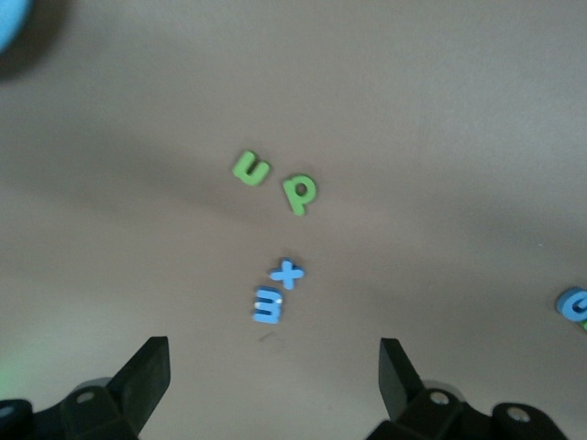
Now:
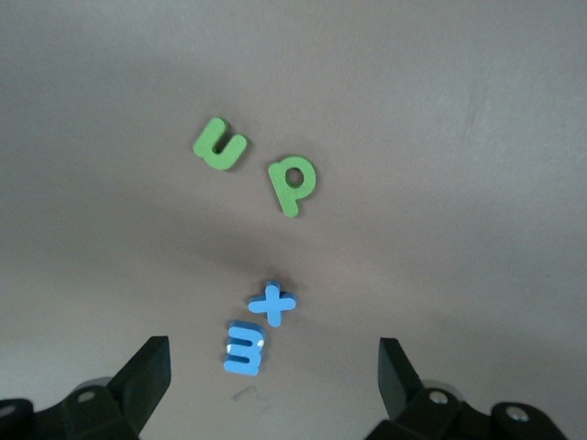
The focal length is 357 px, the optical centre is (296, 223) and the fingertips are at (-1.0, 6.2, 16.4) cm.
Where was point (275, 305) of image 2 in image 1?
[289, 275]
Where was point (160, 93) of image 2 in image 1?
[209, 135]
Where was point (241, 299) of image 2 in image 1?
[264, 271]
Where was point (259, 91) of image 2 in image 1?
[276, 132]
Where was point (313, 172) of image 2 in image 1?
[313, 186]
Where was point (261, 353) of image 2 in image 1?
[280, 308]
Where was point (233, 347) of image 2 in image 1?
[259, 304]
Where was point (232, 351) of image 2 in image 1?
[259, 307]
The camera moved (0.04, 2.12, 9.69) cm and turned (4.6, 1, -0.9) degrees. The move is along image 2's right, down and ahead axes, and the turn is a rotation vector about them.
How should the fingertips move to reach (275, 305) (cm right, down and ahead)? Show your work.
Match in image 1: (289, 275)
Lens distortion: small
Without the rotation = (289, 275) rotated by (-4.6, -1, 0.9) degrees = (282, 305)
Shift in x = 282 - 275 = 7 px, too small to triangulate
Depth by eye ≈ 22.2 cm
Right of the camera = (x - centre x) · depth / focal length = (275 - 296) · 22.2 / 357 = -1.3 cm
Down from the camera = (y - centre y) · depth / focal length = (305 - 223) · 22.2 / 357 = 5.1 cm
Offset = (right, down, depth) - fingertips = (-1.3, 5.1, 22.2) - (-1.0, 6.2, 16.4) = (-0.3, -1.1, 5.8) cm
Between the fingers? no
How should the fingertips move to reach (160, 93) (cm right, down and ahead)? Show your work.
Match in image 1: (209, 135)
Lens distortion: small
Without the rotation = (209, 135) rotated by (-4.6, -1, 0.9) degrees = (205, 163)
Shift in y = 163 - 93 = 70 px
Pixels from centre = 163 - 223 = -60 px
Depth = (focal length · move down - pixels from centre · move ahead) / shift = (357 · 2.12 - (-60) · 9.69) / 70 = (756.84 - (-581.4)) / 70 = 1338.24 / 70 = 19.1 cm
Right of the camera = (x - centre x) · depth / focal length = (160 - 296) · 19.1 / 357 = -7.3 cm
Down from the camera = (y - centre y) · depth / focal length = (93 - 223) · 19.1 / 357 = -7.0 cm
Offset = (right, down, depth) - fingertips = (-7.3, -7.0, 19.1) - (-1.0, 6.2, 16.4) = (-6.3, -13.2, 2.7) cm
Between the fingers? no
